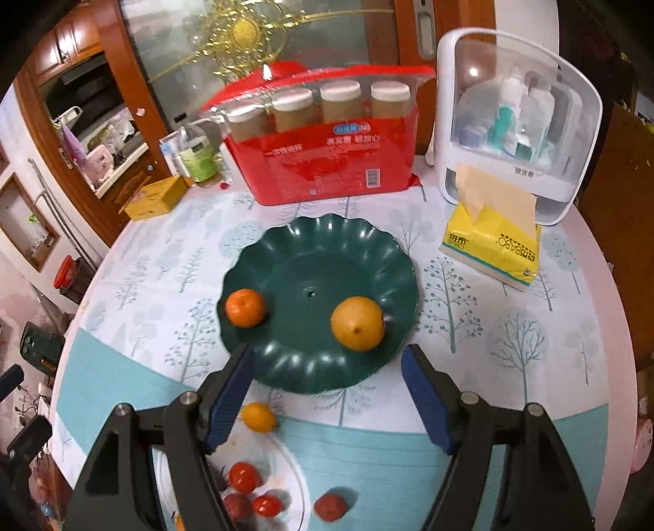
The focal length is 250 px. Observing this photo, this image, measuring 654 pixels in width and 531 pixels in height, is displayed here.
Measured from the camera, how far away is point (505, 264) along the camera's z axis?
0.25 meters

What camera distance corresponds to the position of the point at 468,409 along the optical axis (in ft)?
0.21

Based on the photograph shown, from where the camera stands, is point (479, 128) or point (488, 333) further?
point (479, 128)

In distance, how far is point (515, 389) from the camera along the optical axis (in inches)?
7.80

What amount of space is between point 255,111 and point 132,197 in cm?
138.1

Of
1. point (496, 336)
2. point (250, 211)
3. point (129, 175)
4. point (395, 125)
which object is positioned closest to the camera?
point (496, 336)

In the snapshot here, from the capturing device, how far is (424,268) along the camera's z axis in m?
0.30

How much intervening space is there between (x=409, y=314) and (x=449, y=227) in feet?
0.41

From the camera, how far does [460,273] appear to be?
29.2 centimetres

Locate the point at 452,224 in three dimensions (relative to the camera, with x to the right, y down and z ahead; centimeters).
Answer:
(15.5, -7.0, 27.9)

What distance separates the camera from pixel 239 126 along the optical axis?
28.0cm

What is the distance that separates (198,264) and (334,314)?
26.6 centimetres

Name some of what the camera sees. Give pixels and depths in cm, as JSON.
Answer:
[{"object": "scalloped dark-green plate", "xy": [318, 355], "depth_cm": 25.8}, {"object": "yellow tissue pack", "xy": [494, 248], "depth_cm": 24.9}, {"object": "yellow-orange round fruit", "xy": [358, 322], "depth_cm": 22.5}]

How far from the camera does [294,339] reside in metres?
0.27

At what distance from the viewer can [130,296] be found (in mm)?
367

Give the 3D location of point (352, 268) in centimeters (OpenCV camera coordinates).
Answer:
(3.1, -1.6, 31.3)

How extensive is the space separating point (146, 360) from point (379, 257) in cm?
36.7

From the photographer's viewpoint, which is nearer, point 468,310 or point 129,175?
point 468,310
